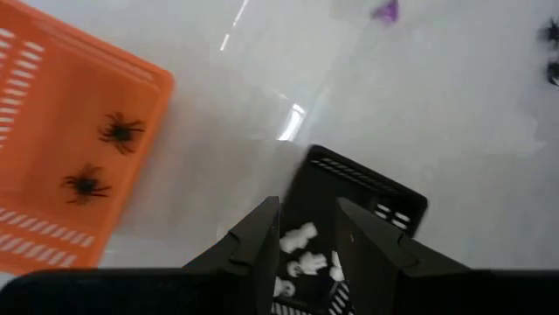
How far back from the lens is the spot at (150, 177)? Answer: Roughly 234 mm.
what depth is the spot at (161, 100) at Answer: Roughly 176 mm.
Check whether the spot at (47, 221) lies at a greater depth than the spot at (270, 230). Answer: Yes.
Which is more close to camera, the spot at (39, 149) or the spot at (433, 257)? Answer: The spot at (433, 257).
